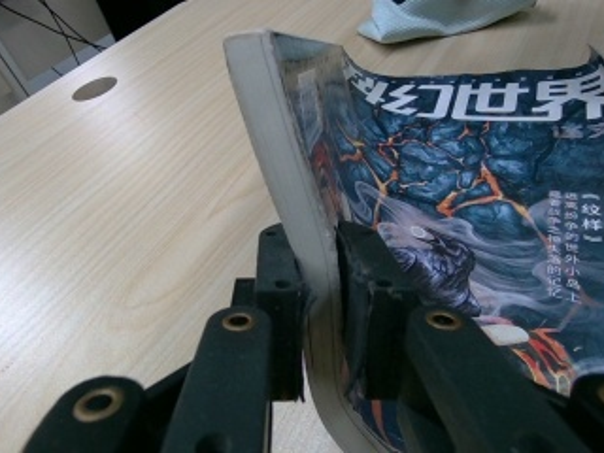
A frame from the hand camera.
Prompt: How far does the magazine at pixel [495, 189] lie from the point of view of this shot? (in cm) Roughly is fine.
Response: 22 cm

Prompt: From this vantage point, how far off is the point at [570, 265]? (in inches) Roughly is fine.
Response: 7 in

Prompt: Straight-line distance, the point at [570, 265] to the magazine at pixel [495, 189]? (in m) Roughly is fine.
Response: 0.05 m

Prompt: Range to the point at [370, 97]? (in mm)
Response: 294 mm

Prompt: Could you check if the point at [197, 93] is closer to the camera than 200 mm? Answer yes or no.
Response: no

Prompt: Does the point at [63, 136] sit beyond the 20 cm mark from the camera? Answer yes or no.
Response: yes

